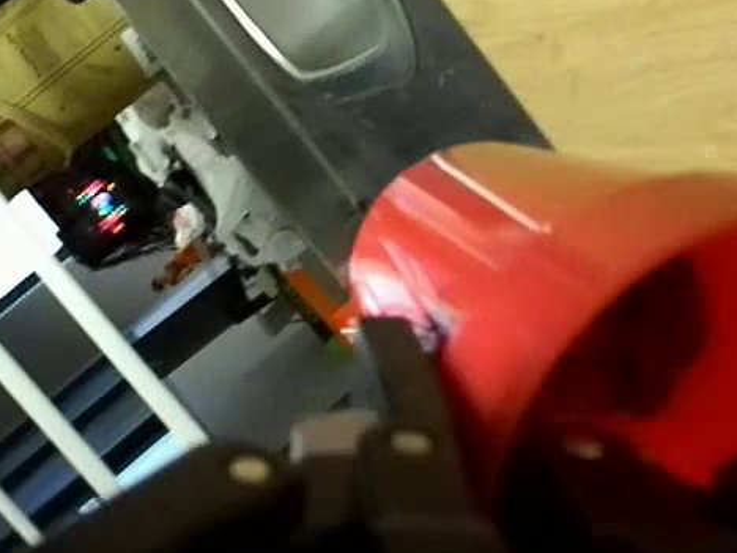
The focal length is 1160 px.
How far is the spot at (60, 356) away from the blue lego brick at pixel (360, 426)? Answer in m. There isn't a blue lego brick in this view.
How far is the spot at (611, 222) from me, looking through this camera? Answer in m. 0.15 m
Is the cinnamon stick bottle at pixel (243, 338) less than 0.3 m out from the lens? I don't see a cinnamon stick bottle.
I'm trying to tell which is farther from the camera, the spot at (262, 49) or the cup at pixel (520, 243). the spot at (262, 49)
